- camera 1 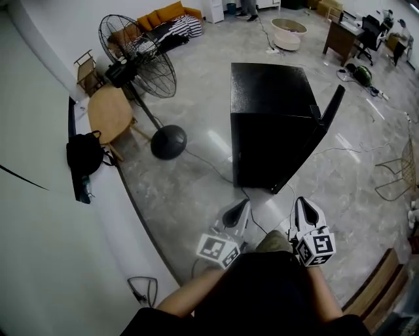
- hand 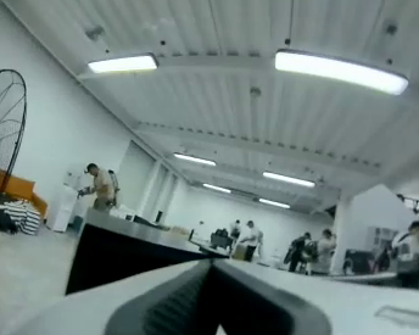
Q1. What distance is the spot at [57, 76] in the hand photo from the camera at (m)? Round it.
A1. 2.6

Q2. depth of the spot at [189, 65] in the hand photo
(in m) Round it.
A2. 2.1

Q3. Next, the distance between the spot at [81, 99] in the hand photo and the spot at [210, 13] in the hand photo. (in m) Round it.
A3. 3.1

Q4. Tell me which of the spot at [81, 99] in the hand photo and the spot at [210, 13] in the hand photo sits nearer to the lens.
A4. spot at [210, 13] in the hand photo

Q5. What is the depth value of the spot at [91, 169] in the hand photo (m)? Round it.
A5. 3.5

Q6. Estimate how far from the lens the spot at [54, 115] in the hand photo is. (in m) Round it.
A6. 2.8

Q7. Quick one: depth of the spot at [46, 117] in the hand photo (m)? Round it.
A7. 2.6

